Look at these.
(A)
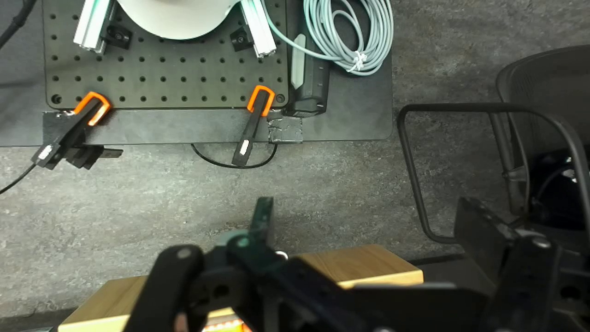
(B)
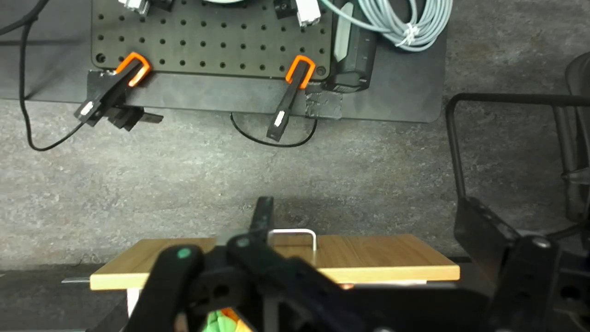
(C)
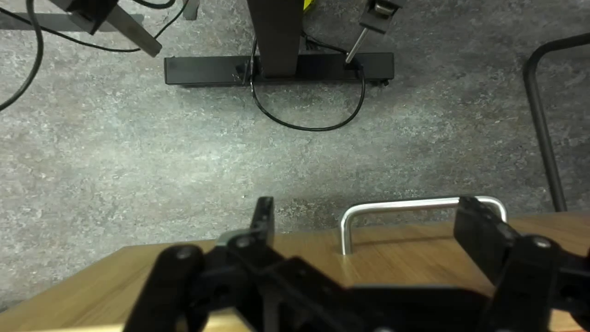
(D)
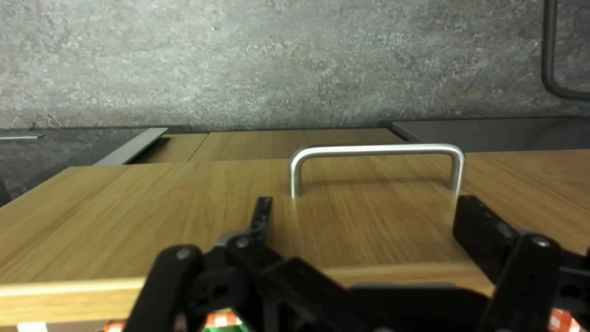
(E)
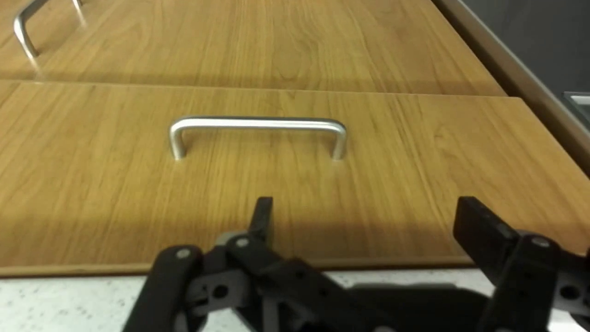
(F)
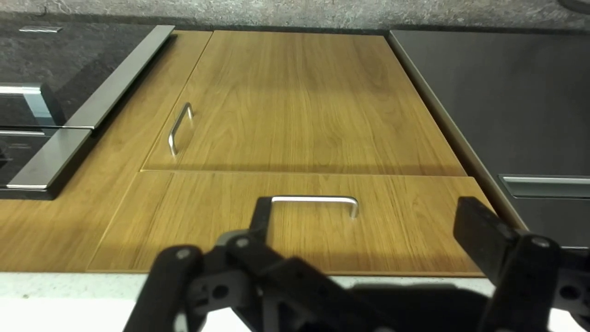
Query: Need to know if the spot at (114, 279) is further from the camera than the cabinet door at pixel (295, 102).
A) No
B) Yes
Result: A
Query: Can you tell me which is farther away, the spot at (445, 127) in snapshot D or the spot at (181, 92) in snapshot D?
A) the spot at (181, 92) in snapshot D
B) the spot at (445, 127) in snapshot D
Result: A
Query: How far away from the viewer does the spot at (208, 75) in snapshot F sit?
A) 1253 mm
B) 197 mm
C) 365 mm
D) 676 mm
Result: D
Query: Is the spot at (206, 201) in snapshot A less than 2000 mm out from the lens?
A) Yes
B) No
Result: A
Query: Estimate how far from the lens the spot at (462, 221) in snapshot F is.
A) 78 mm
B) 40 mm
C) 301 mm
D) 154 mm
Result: D
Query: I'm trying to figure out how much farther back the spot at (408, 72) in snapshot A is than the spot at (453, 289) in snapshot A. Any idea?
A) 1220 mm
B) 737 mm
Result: A
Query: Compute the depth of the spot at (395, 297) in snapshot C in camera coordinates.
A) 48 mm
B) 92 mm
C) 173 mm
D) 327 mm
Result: B
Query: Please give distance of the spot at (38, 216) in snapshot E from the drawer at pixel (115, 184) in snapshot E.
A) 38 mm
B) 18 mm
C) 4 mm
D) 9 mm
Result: A
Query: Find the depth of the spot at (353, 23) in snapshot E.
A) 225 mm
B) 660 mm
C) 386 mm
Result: C
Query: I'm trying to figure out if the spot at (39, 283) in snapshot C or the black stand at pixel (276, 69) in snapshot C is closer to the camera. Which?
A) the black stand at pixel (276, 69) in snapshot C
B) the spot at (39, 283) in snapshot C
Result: A
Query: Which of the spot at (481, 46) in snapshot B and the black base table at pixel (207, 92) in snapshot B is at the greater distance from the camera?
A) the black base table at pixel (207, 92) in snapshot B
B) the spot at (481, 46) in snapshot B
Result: B
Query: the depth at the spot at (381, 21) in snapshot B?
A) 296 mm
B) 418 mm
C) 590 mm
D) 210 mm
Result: B
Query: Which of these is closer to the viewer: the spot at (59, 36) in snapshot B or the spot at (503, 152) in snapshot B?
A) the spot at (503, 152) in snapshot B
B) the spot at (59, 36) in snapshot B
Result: B
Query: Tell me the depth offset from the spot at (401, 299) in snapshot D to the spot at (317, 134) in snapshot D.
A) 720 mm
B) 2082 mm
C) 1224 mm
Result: A
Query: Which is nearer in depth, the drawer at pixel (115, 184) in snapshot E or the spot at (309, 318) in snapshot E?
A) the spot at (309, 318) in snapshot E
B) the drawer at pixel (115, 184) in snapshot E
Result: A
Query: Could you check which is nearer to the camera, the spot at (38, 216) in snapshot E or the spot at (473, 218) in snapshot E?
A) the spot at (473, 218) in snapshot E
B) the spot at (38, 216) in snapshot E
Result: A
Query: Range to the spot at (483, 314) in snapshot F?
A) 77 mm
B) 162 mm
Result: A
